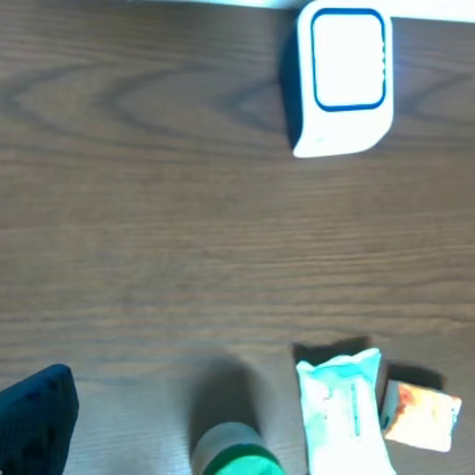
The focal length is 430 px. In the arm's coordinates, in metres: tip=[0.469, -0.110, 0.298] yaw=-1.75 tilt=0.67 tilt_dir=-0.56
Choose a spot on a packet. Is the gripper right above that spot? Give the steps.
Packet: at (347, 453)
Spot straight below the gripper: (177, 324)
Offset right in the image: about 0.153 m
Offset up in the image: about -0.113 m
Image right, in the arm's axes = (cos(yaw), sin(yaw)) = (cos(-1.75), sin(-1.75)) = (-0.178, -0.984)
Image up, in the arm's axes = (-sin(yaw), cos(yaw)) = (0.984, -0.178)
Move = offset right * image right + offset up * image up = 0.153 * (-0.178, -0.984) + (-0.113) * (0.984, -0.178) = (-0.138, -0.130) m
Goal = tip + move = (0.469, -0.110) + (-0.138, -0.130) = (0.331, -0.240) m
Length of the move = sqrt((-0.138)^2 + (-0.130)^2) = 0.190 m
Lined up (within 0.02 m)? 0.190 >= 0.02, so no
